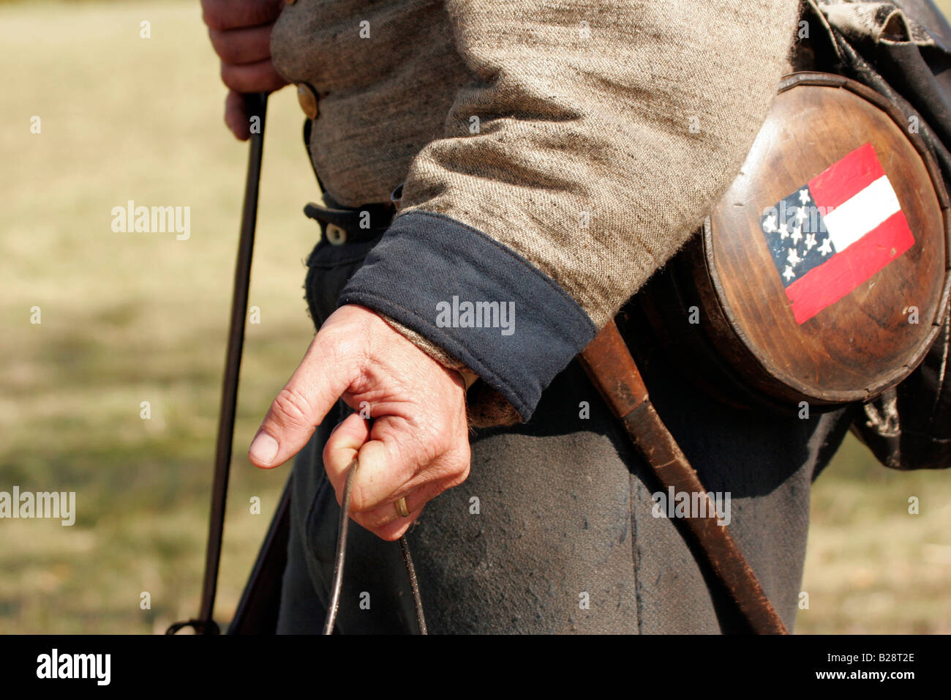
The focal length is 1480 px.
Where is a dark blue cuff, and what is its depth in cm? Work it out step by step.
Pixel: (474, 303)
Opposite edges: (377, 246), (569, 360)
Apparent size = sqrt((569 - 377)**2 + (360 - 246)**2) = 223 px
Real size ~ 14.7 cm
Distance = focal length * real size / apparent size = 1480 * 14.7 / 223 = 97.6 cm
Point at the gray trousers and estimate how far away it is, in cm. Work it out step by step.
Pixel: (563, 515)
Opposite edges: (292, 534), (805, 500)
Apparent size = sqrt((805 - 292)**2 + (534 - 500)**2) = 514 px
Real size ~ 39.0 cm
Distance = focal length * real size / apparent size = 1480 * 39.0 / 514 = 112.3 cm
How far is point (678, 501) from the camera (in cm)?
111.7
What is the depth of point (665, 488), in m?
1.115
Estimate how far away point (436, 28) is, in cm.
109.0
